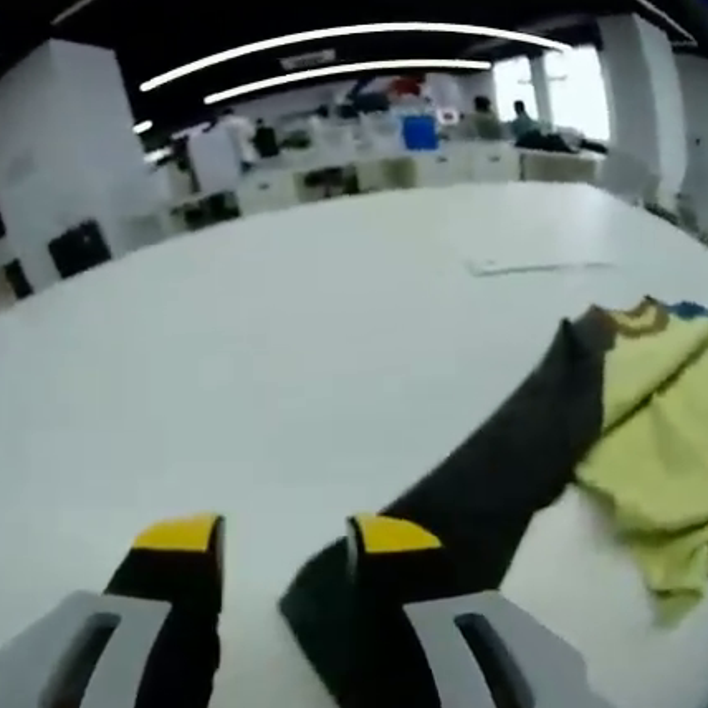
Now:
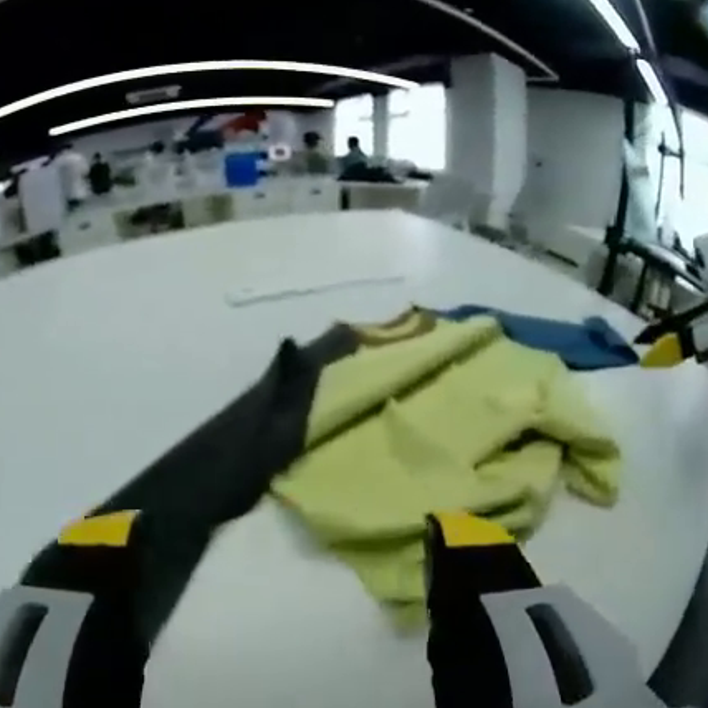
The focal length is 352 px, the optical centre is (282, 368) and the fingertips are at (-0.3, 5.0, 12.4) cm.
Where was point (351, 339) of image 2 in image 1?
[608, 326]
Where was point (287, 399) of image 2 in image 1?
[577, 382]
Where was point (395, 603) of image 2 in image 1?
[659, 593]
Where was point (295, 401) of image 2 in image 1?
[585, 385]
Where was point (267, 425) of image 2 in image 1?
[566, 408]
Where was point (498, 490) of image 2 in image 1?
out of view
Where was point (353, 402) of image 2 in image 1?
[632, 393]
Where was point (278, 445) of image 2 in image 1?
[580, 430]
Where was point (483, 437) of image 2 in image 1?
out of view
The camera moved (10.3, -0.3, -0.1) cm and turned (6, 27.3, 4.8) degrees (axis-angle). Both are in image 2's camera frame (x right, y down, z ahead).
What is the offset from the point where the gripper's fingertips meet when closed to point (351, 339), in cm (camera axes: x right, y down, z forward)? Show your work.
In image 1: (608, 326)
Lens distortion: too large to triangulate
Depth ~ 34.8 cm
Right of the camera = (x - centre x) * depth / focal length = (351 - 282) * 34.8 / 352 = 6.8 cm
Down from the camera = (y - centre y) * depth / focal length = (339 - 368) * 34.8 / 352 = -2.9 cm
From the fingertips = (right, down, depth) - fingertips = (6.8, -2.9, 34.8) - (-0.3, 5.0, 12.4) = (7.1, -7.9, 22.4) cm
Would the fingertips close on that exact spot? no
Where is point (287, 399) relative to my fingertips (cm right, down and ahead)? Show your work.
In image 1: (577, 382)
Lens distortion: too large to triangulate
Depth ~ 26.6 cm
Right of the camera = (x - centre x) * depth / focal length = (287 - 282) * 26.6 / 352 = 0.4 cm
Down from the camera = (y - centre y) * depth / focal length = (399 - 368) * 26.6 / 352 = 2.3 cm
From the fingertips = (right, down, depth) - fingertips = (0.4, 2.3, 26.6) - (-0.3, 5.0, 12.4) = (0.7, -2.7, 14.2) cm
Would the fingertips close on that exact spot? no
